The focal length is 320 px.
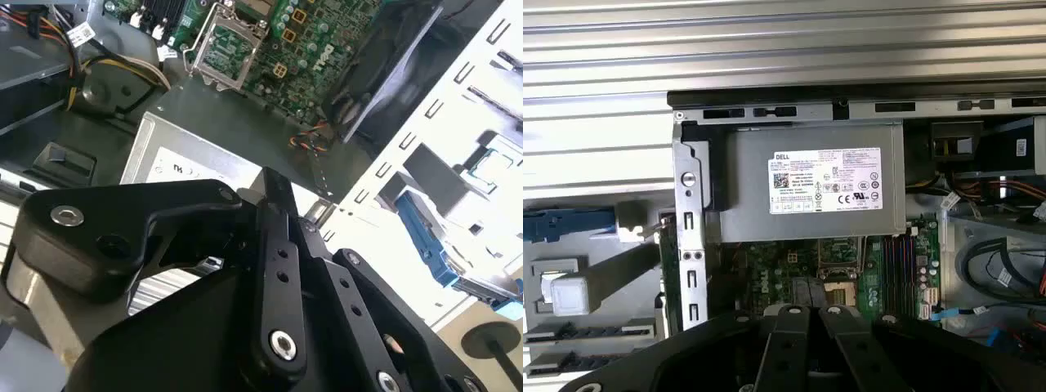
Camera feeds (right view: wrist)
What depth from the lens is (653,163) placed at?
37.4 centimetres

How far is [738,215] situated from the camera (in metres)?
0.22

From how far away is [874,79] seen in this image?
370 mm

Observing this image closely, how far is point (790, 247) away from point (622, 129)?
23.8cm

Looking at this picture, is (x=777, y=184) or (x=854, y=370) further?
(x=777, y=184)

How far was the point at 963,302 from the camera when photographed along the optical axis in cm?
38.7

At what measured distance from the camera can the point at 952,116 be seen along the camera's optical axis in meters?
0.21

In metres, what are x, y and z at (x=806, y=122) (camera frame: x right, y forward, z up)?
(0.014, 0.213, 0.051)

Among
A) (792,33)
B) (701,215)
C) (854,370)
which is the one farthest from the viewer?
(792,33)

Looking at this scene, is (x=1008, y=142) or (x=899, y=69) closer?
(x=1008, y=142)

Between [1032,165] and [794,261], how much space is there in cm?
23.1

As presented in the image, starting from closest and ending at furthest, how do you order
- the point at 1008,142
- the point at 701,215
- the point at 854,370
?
the point at 854,370 < the point at 701,215 < the point at 1008,142

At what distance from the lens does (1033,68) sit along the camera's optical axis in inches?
14.51

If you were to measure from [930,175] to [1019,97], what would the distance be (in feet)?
0.55

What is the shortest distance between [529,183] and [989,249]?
54.2 centimetres

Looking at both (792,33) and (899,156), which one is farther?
(792,33)

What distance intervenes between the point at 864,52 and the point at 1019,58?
180 millimetres

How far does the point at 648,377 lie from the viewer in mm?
78

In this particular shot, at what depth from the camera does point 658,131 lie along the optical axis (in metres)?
0.37

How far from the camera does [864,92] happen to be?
0.690ft

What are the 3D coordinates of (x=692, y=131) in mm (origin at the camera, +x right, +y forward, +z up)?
(-60, 209, 44)

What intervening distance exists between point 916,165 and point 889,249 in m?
0.10

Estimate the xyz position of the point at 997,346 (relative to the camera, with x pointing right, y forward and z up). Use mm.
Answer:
(230, 346, -159)
